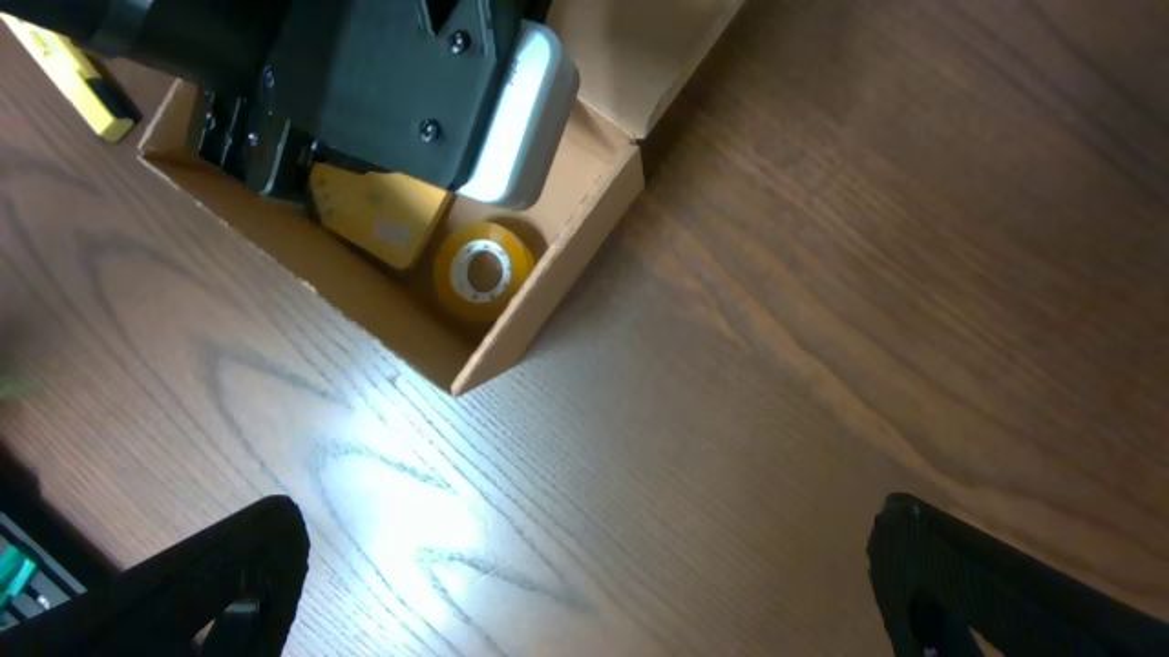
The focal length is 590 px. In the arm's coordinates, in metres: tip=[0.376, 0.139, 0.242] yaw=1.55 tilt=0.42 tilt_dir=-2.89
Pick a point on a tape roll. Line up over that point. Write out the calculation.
Tape roll: pixel (477, 300)
Where the gripper would land: (632, 376)
Gap right in the image ≈ -0.089 m
Gap up in the image ≈ 0.043 m
Image right, in the arm's axes = (cos(yaw), sin(yaw)) = (cos(1.55), sin(1.55)) = (0.021, 1.000)
Image up, in the arm's axes = (-sin(yaw), cos(yaw)) = (-1.000, 0.021)
Move = gap right × image right + gap up × image up = -0.089 × (0.021, 1.000) + 0.043 × (-1.000, 0.021) = (-0.045, -0.088) m
Target = tip + move = (0.376, 0.139) + (-0.045, -0.088) = (0.331, 0.051) m
Distance to move = √((-0.045)² + (-0.088)²) = 0.099 m
Lined up before moving (within 0.02 m)? 0.099 ≥ 0.02, so no
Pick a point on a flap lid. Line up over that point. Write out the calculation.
Flap lid: pixel (640, 42)
Where the gripper would land: (632, 376)
Gap right in the image ≈ 0.005 m
Gap up in the image ≈ 0.144 m
Image right, in the arm's axes = (cos(yaw), sin(yaw)) = (cos(1.55), sin(1.55)) = (0.021, 1.000)
Image up, in the arm's axes = (-sin(yaw), cos(yaw)) = (-1.000, 0.021)
Move = gap right × image right + gap up × image up = 0.005 × (0.021, 1.000) + 0.144 × (-1.000, 0.021) = (-0.144, 0.008) m
Target = tip + move = (0.376, 0.139) + (-0.144, 0.008) = (0.232, 0.147) m
Distance to move = √((-0.144)² + 0.008²) = 0.144 m
Lined up before moving (within 0.02 m)? 0.144 ≥ 0.02, so no
